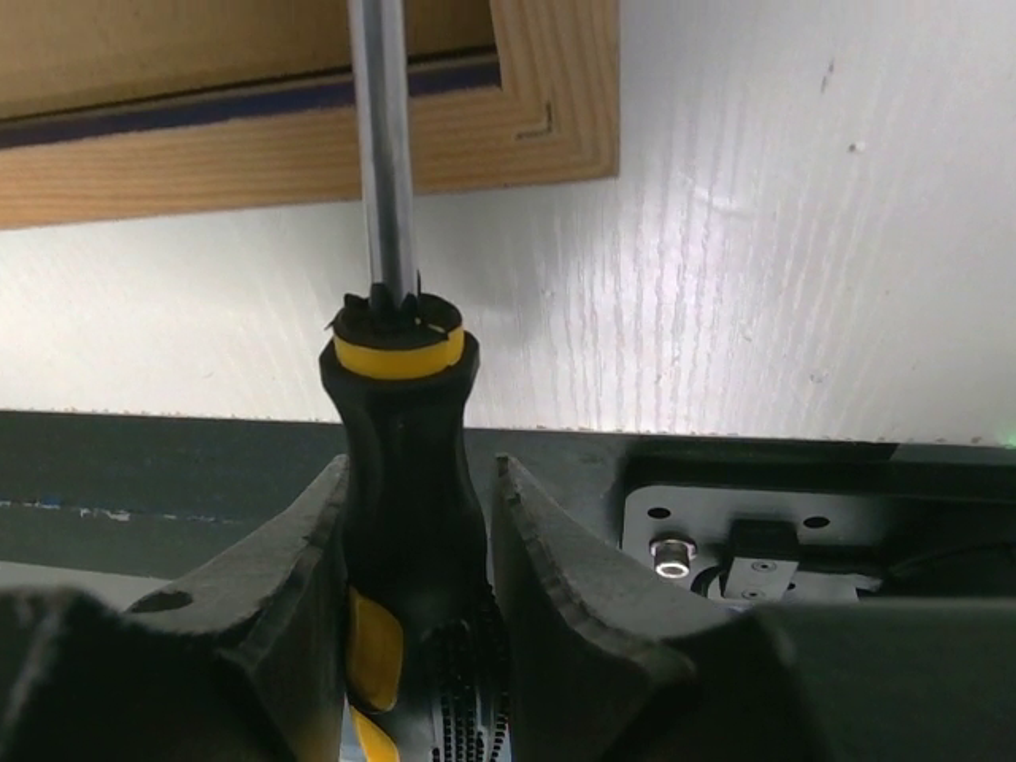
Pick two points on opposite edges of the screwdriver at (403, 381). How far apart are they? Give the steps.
Real size: about 2.3 cm
Endpoints: (324, 388), (473, 376)
Size in the image = sqrt((473 - 324)^2 + (388 - 376)^2) = 149 px
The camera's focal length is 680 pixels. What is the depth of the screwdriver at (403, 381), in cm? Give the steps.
Distance = focal length * real size / size in the image = 680 * 2.3 / 149 = 10.5 cm
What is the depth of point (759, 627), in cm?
3.7
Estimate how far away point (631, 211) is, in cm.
12.2
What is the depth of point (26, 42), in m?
0.117
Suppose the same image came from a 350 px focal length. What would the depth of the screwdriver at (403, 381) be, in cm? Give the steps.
Distance = focal length * real size / size in the image = 350 * 2.3 / 149 = 5.4 cm
